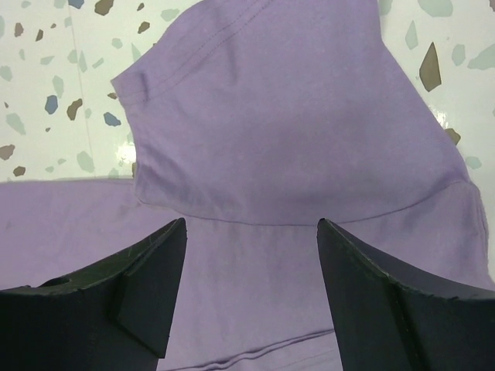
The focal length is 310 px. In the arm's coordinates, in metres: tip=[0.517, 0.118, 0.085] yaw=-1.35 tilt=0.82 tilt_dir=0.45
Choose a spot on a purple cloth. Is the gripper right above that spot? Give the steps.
Purple cloth: at (277, 120)
Where the gripper would land: (274, 208)
Offset right in the image ≈ 0.002 m
Offset up in the image ≈ 0.060 m
Image right, in the arm's axes = (cos(yaw), sin(yaw)) = (cos(-1.35), sin(-1.35)) = (0.219, -0.976)
Image up, in the arm's axes = (-sin(yaw), cos(yaw)) = (0.976, 0.219)
Move = offset right × image right + offset up × image up = 0.002 × (0.219, -0.976) + 0.060 × (0.976, 0.219) = (0.059, 0.011) m
Goal = tip + move = (0.517, 0.118) + (0.059, 0.011) = (0.576, 0.129) m
Length of the move = √(0.059² + 0.011²) = 0.060 m
Lined up (within 0.02 m)? 0.060 ≥ 0.02, so no
